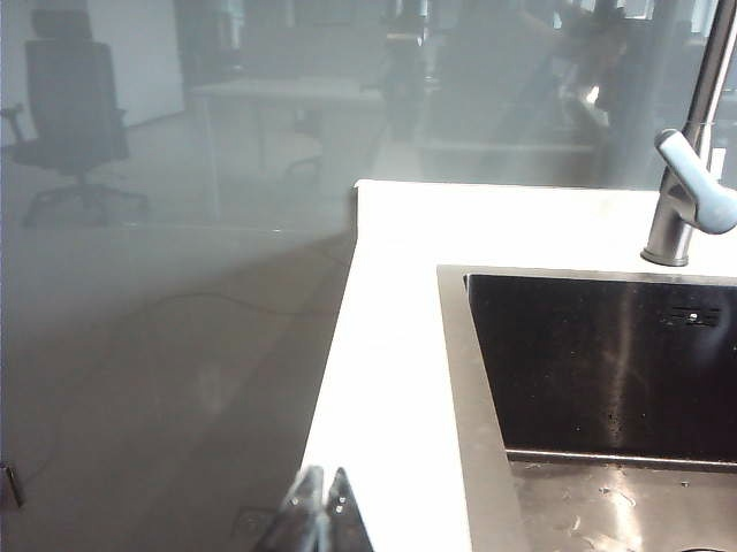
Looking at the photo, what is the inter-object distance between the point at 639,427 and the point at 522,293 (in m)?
0.201

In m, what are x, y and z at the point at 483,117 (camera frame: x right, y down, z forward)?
(0.119, -0.182, 0.595)

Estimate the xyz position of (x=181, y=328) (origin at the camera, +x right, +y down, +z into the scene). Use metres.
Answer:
(-0.265, 0.069, 0.705)

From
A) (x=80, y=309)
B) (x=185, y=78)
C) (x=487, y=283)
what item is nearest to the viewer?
(x=487, y=283)

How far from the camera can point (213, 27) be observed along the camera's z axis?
567mm

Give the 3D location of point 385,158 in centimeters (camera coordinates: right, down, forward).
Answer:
(0.8, -14.2, 61.9)

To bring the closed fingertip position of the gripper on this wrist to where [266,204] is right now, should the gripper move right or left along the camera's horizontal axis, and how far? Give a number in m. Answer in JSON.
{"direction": "left", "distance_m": 0.128}

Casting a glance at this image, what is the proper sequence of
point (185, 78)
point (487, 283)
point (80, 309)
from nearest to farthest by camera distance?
point (487, 283), point (185, 78), point (80, 309)

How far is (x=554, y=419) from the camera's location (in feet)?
1.803

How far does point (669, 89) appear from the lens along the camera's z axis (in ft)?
1.873

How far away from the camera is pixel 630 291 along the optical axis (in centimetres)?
49.6

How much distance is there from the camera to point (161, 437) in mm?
775

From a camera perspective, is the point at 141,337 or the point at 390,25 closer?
the point at 390,25

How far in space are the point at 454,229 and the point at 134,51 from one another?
41.3 centimetres

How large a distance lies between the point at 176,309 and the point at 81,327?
0.457ft

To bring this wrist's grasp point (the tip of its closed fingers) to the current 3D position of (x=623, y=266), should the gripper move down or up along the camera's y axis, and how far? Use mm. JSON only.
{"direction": "up", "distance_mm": 50}

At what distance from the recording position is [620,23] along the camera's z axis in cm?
54.8

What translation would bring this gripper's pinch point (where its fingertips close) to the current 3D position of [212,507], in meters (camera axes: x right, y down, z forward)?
(-0.253, 0.327, 0.735)

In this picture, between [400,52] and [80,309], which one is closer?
[400,52]

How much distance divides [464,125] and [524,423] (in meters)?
0.337

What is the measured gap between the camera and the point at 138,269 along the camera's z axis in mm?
676

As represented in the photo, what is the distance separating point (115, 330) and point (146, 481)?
26.0 cm

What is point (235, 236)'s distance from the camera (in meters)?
0.655

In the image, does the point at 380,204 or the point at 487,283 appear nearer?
the point at 487,283

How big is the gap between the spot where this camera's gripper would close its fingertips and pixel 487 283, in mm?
423

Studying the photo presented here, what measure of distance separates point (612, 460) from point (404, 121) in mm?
435

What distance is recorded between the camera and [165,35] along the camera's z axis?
1.875 feet
